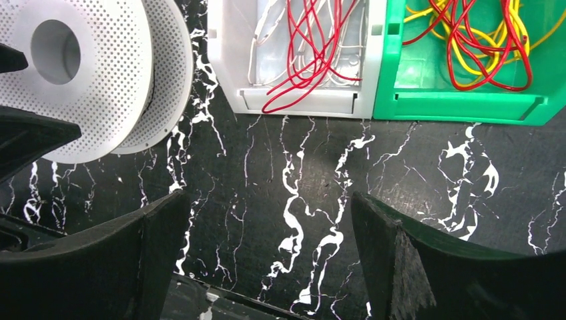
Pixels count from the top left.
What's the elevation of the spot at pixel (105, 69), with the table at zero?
Its height is 6.6 centimetres.
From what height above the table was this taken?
It's 27.8 centimetres up.
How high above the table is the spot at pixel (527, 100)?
Its height is 4.5 centimetres.
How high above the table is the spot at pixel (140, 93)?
It's 6.7 centimetres up.
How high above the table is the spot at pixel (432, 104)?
It's 4.3 centimetres up.
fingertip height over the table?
The drop is 14.0 centimetres.
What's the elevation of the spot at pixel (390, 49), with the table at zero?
It's 7.9 centimetres up.
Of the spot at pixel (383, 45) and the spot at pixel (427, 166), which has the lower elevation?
The spot at pixel (427, 166) is lower.
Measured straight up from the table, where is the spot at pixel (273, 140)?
Its height is 0.0 centimetres.
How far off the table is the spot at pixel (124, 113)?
It's 6.7 centimetres up.
